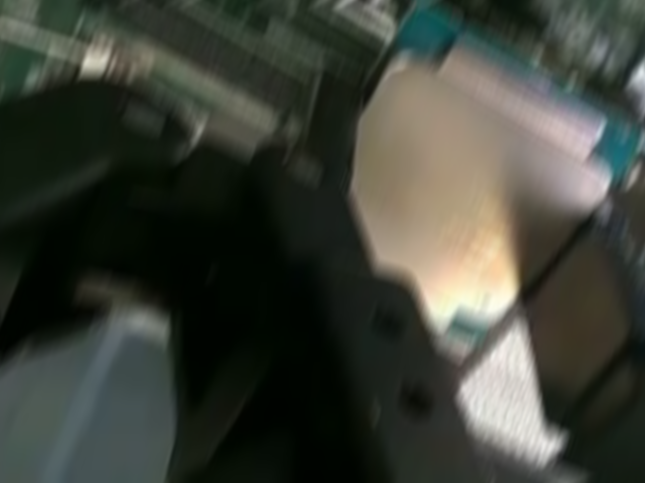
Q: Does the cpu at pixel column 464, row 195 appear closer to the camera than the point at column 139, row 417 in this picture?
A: yes
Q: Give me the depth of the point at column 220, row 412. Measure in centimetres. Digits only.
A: 9.6
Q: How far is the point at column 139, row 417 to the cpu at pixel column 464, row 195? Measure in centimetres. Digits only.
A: 29.8
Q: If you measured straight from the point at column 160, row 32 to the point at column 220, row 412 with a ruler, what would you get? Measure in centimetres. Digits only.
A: 30.1
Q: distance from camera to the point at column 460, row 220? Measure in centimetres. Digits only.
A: 14.8
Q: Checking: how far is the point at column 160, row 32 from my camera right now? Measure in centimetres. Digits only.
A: 37.3
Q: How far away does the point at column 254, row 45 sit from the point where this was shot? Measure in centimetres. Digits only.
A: 37.2
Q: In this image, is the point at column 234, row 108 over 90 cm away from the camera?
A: no
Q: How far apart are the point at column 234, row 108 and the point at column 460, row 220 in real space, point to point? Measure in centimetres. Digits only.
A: 25.4
